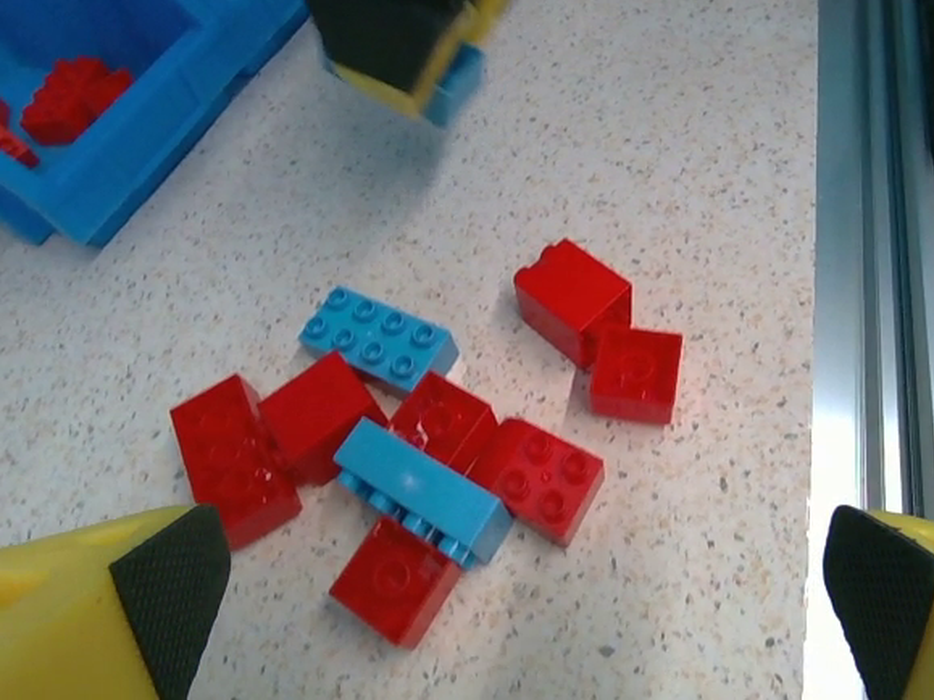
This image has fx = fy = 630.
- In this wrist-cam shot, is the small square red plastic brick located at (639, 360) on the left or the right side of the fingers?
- Right.
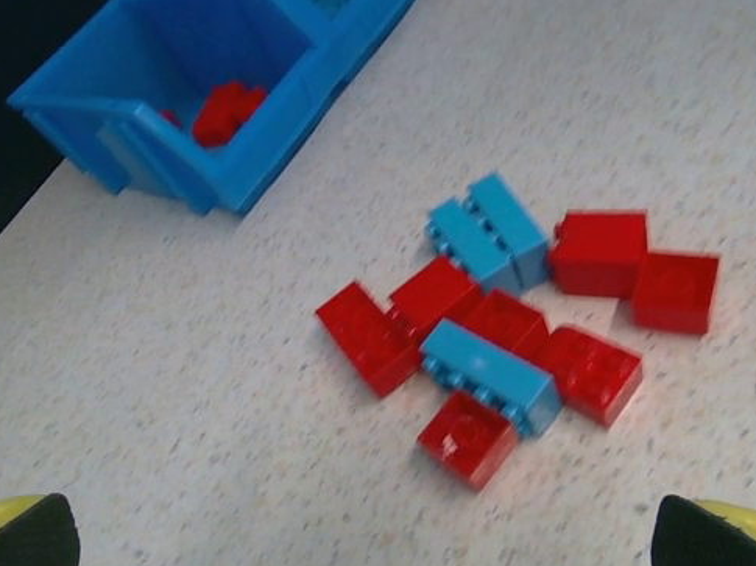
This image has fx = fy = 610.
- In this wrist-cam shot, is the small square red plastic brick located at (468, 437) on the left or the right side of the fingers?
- Right.
